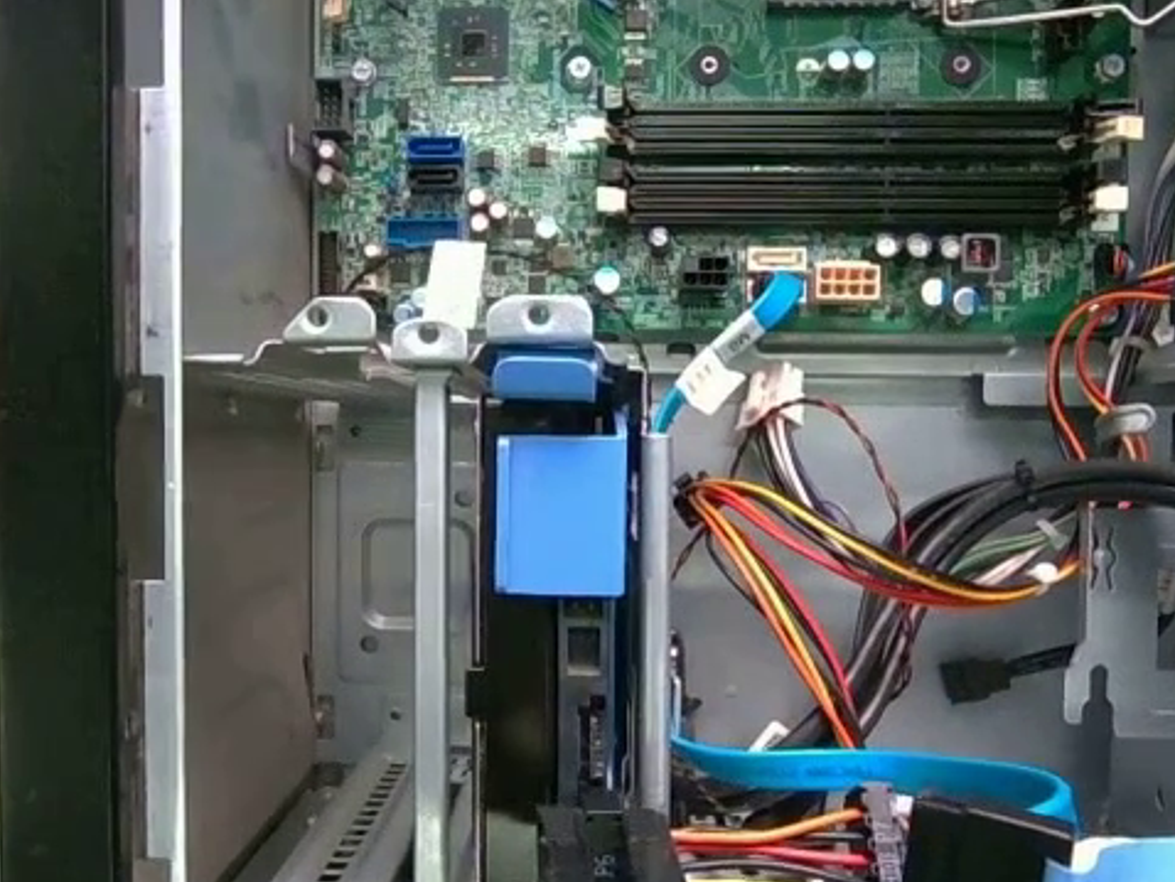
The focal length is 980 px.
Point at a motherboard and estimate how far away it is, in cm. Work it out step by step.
Position in the image: (677, 87)
Edges: (320, 105), (1119, 105)
Span in pixels = 1119 - 320 = 799 px
Physical span ≈ 23.4 cm
Distance from the camera = focal length · physical span / span in pixels = 980 · 23.4 / 799 = 28.7 cm
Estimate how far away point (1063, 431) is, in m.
0.280
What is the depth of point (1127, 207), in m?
0.289
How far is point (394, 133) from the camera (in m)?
0.297
